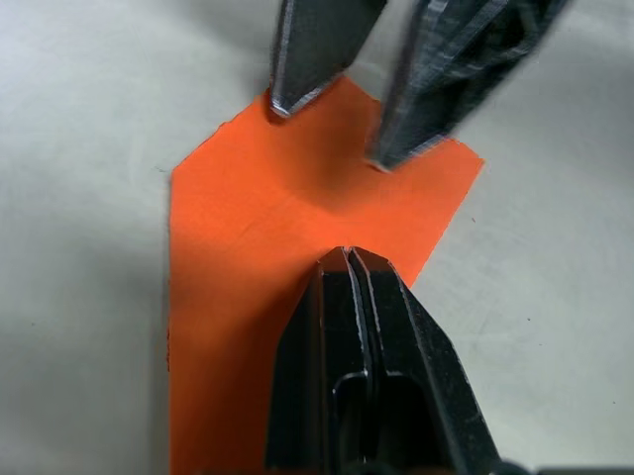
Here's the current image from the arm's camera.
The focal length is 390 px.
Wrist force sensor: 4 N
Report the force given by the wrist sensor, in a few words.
4 N
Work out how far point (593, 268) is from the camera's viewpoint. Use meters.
0.112
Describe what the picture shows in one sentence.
A flat orange piece that looks like paper lies on a pale grey surface, with black gripper fingers reaching in from the bottom and the top.
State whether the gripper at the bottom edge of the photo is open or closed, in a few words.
It is closed.
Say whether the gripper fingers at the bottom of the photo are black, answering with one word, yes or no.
Yes
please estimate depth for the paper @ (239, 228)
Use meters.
0.099
